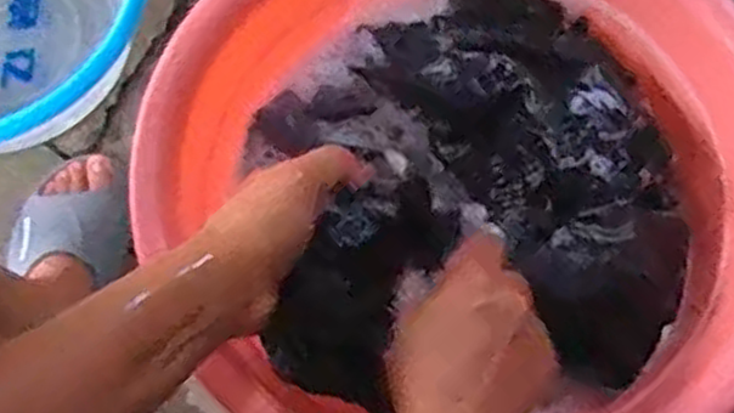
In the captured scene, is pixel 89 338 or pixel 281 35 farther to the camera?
pixel 281 35

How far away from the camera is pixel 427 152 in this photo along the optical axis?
0.69 m

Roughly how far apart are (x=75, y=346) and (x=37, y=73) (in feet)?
2.17

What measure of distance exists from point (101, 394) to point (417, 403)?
16.7 cm

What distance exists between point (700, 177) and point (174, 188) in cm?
39.2

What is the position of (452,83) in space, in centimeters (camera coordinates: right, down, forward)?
(6.5, -9.3, 64.7)

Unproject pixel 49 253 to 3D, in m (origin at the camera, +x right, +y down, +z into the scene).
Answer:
(-0.305, 0.045, 0.828)

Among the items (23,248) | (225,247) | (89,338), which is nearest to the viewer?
(89,338)

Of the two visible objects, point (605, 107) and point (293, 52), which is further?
point (293, 52)

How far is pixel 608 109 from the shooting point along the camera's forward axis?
0.63 m

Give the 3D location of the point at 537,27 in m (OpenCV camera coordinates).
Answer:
(0.140, -0.147, 0.699)

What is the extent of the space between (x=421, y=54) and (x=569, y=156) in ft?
0.52

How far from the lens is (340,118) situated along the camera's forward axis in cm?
70.0

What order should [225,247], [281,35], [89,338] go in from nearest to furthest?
1. [89,338]
2. [225,247]
3. [281,35]

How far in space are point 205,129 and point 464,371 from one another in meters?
0.28

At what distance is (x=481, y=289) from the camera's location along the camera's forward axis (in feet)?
1.67

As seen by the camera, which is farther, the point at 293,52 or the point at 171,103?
the point at 293,52

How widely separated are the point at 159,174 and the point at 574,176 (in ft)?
0.98

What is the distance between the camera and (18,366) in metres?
0.42

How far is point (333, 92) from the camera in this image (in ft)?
2.36

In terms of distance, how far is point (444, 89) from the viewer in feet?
2.12

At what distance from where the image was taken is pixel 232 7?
0.66m

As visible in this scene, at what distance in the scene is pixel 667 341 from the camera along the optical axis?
2.012 feet
